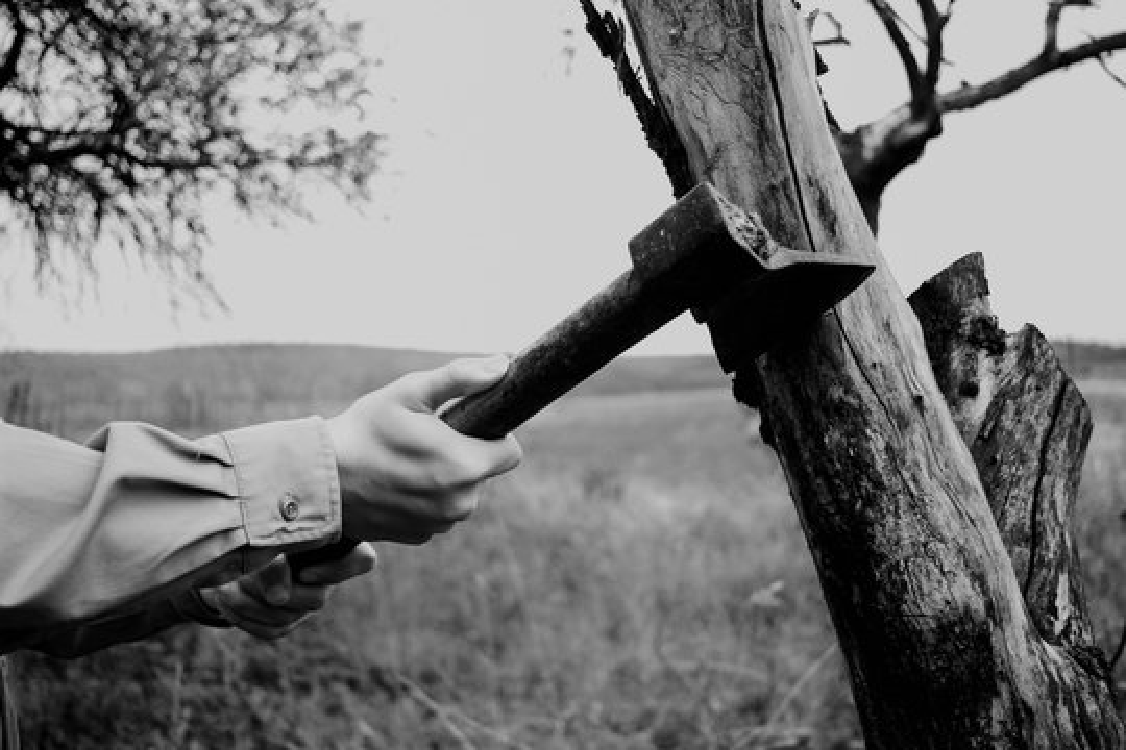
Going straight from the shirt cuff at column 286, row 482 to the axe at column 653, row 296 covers 11.4in.
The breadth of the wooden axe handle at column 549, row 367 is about 1.7in.
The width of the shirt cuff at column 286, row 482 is 2.8in.
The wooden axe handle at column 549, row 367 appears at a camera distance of 34.6in.
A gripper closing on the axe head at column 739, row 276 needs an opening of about 4.2in.
